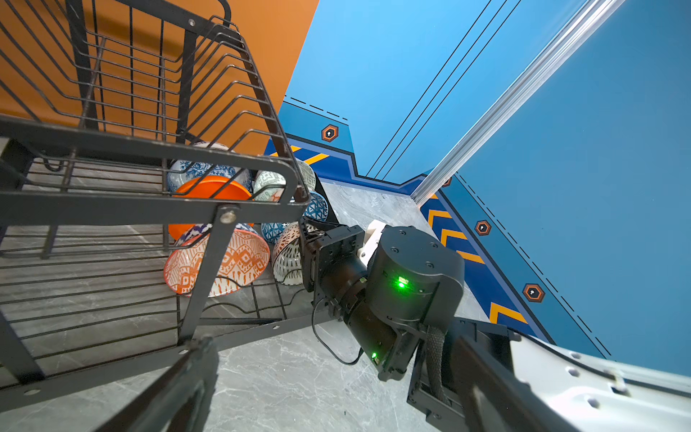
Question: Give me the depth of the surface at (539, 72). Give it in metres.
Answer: Approx. 0.630 metres.

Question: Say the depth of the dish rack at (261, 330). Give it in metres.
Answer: Approx. 0.280 metres.

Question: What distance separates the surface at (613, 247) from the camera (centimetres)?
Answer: Approx. 52.5 centimetres.

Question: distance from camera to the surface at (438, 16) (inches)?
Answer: Approx. 18.8 inches.

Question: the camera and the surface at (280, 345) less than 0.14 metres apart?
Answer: No.

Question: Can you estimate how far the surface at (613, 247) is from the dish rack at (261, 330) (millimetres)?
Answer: Approx. 732 millimetres.

